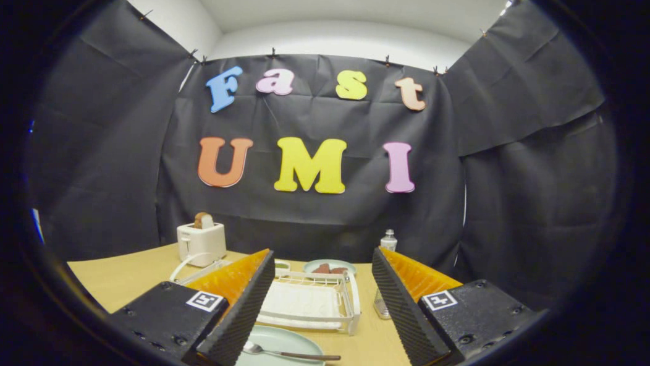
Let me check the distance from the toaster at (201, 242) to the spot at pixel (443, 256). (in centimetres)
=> Just about 119.8 cm.
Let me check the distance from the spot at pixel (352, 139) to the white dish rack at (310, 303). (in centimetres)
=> Just about 87.5 cm.
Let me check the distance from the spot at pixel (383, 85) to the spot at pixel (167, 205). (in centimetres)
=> Just about 156.3 cm.
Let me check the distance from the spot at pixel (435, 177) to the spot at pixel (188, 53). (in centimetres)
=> Just about 190.1 cm.
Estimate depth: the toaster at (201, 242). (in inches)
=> It's roughly 22.4 in from the lens.
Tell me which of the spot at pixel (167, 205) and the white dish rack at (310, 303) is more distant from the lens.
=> The spot at pixel (167, 205) is farther.
